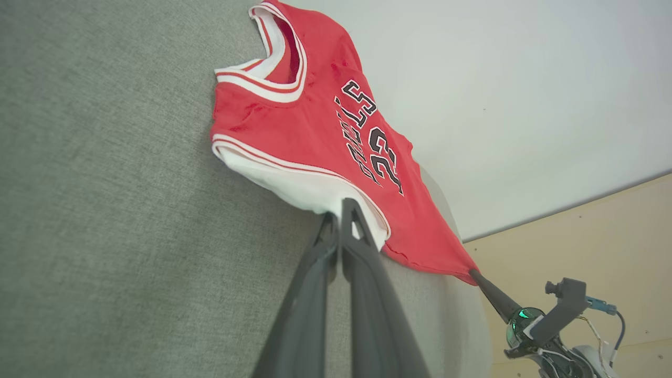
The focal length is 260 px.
Operator: At what distance from the camera does pixel (163,189) appear?
Robot: 0.155 m
Operator: Is pixel (534,90) or pixel (478,157) the nearer one?
Robot: pixel (534,90)
Operator: How far away does pixel (494,190) sit from the point where this was shot?
Robot: 1.019 m
Operator: Verify: pixel (566,189) has smaller depth from the camera than pixel (405,54). Write 1 for yes and 0 for no.
Robot: 0
